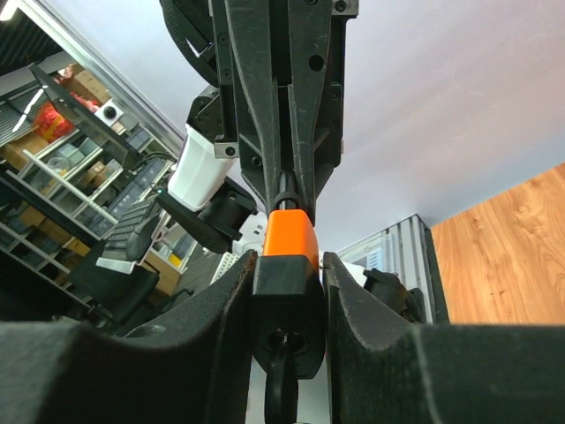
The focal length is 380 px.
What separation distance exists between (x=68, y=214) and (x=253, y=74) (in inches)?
185.61

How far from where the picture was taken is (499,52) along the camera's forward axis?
59.8 centimetres

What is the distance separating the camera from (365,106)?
70.4 cm

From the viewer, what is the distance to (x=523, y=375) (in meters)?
0.030

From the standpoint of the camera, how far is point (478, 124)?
0.674 meters

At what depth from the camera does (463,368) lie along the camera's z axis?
0.102 ft

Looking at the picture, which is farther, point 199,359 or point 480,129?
point 480,129

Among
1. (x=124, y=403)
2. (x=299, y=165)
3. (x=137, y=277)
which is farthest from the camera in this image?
(x=137, y=277)

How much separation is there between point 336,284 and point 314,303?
1.0 centimetres

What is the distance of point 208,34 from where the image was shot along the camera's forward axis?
274 millimetres

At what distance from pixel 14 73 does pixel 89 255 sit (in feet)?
8.089

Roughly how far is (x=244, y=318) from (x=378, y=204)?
75.8 centimetres

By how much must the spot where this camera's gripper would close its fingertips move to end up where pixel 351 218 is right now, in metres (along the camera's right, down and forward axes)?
(0.157, -0.003, 0.718)

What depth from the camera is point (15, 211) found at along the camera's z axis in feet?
14.231

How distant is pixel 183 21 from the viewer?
0.917 feet

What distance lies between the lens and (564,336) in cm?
3.2

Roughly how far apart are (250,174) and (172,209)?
0.339 m

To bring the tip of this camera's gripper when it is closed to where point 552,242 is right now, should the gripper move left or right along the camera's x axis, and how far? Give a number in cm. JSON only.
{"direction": "right", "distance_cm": 40.2}

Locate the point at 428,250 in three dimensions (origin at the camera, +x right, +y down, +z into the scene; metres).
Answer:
(0.287, 0.075, 0.726)

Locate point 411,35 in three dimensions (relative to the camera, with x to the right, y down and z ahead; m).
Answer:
(0.216, -0.293, 0.613)

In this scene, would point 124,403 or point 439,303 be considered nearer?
point 124,403

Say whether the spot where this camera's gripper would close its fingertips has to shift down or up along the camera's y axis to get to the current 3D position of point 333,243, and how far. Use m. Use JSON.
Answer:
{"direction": "down", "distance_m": 0.058}

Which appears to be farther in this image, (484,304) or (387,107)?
(387,107)

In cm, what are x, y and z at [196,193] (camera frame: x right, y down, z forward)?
(-10.8, -2.4, 49.3)

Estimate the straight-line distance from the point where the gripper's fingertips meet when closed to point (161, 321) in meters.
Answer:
0.073

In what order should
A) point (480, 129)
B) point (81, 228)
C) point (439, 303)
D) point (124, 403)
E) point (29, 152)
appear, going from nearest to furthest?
point (124, 403), point (439, 303), point (480, 129), point (29, 152), point (81, 228)

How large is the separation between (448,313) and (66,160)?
448.1 cm
